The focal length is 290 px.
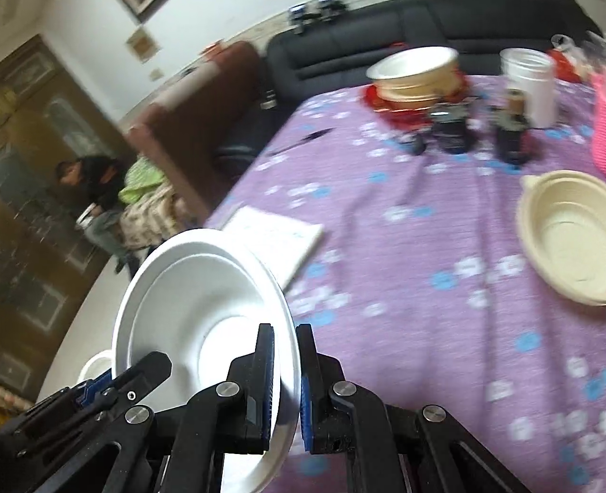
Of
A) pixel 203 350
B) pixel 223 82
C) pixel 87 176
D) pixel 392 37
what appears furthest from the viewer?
pixel 87 176

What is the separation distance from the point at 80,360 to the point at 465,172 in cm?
265.0

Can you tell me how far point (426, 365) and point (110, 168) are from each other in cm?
245.6

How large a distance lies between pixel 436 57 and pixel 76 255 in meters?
3.18

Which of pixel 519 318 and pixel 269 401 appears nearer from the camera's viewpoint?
pixel 269 401

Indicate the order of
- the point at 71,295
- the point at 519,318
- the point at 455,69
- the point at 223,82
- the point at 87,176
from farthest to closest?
1. the point at 71,295
2. the point at 87,176
3. the point at 223,82
4. the point at 455,69
5. the point at 519,318

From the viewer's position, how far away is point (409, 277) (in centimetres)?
27.4

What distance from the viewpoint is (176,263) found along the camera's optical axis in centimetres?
15.2

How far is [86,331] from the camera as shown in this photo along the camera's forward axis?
6.373ft

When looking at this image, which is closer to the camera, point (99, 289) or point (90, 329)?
point (90, 329)

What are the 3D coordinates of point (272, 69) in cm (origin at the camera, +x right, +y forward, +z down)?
(-15.0, 139.3, -98.0)

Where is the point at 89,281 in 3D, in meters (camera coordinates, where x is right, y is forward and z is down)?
(-2.190, 2.416, 0.331)

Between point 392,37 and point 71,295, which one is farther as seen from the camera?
point 71,295

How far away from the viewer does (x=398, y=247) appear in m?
0.30

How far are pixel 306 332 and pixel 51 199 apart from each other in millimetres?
3176

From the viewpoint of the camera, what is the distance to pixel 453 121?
319 mm

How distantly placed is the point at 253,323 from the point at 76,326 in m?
2.96

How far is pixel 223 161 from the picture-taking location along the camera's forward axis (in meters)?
1.37

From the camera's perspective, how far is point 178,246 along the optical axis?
0.14m

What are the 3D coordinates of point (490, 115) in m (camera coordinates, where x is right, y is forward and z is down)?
(0.244, 0.291, -0.171)

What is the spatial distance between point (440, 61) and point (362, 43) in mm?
995

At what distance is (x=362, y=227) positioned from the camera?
0.34 meters

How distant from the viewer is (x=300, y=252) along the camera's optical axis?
35.3 centimetres
